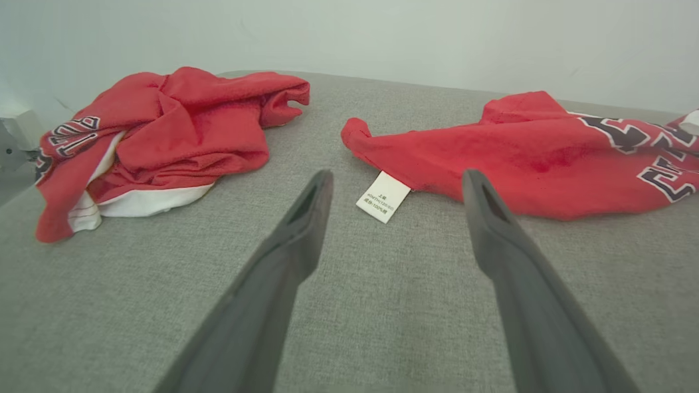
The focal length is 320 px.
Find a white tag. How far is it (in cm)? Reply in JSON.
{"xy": [383, 197], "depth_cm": 23.3}
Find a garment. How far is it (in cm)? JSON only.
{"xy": [167, 132], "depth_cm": 23.1}
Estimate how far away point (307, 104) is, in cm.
32.6
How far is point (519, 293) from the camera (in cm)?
6.9
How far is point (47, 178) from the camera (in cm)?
20.8
